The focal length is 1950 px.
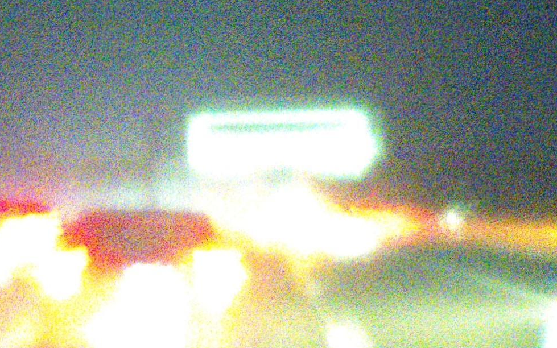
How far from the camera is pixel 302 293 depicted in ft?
46.6

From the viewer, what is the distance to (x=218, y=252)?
14306 millimetres

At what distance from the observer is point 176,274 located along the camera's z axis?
561 inches

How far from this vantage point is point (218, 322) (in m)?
14.2

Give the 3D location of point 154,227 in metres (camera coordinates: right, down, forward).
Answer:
(-0.92, 0.40, 14.51)

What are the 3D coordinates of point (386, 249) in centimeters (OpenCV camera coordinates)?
(381, 265, 6888)

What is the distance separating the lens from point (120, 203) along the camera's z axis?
1432 cm

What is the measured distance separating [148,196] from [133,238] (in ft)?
1.08

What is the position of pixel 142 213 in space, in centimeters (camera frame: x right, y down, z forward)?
(-101, 29, 1445)

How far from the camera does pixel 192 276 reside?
1420cm

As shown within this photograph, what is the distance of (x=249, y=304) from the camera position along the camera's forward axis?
564 inches

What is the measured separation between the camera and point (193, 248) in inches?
566

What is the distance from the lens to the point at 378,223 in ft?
227
